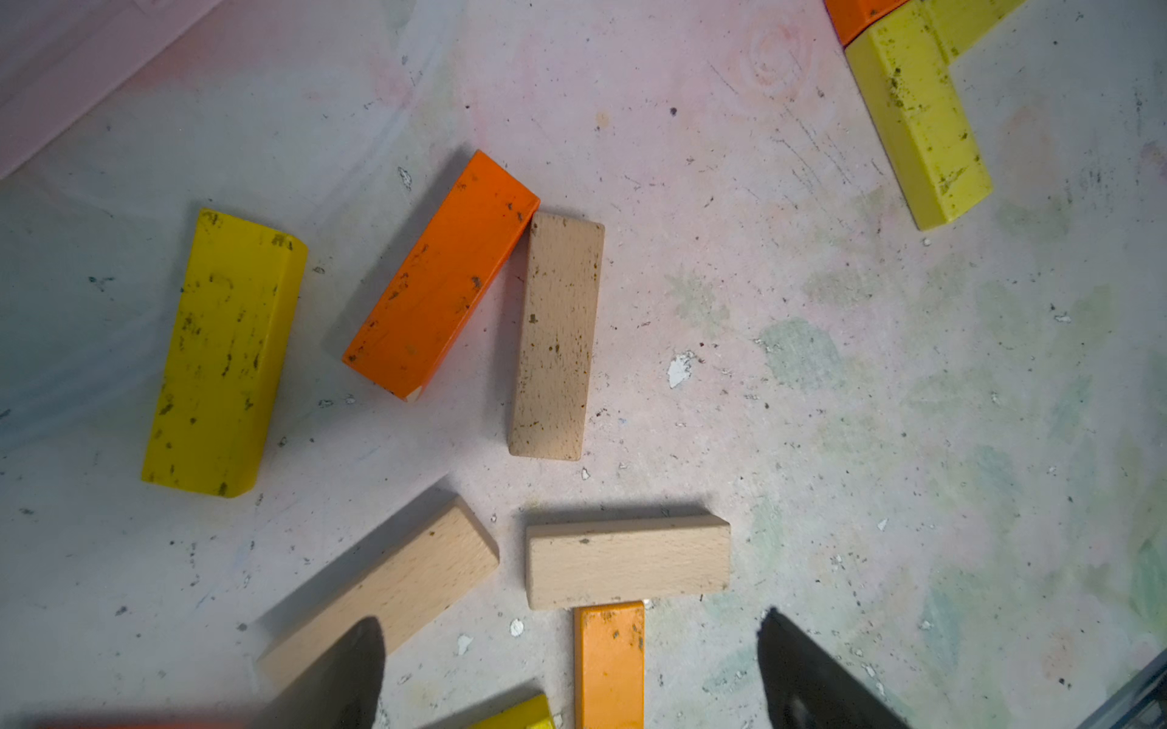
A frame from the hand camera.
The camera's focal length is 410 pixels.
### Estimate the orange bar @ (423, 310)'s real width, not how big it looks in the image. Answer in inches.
Approximately 1.1 inches.

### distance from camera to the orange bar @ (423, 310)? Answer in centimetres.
Approximately 15.0 centimetres.

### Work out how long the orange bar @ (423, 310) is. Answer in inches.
Approximately 3.4 inches.

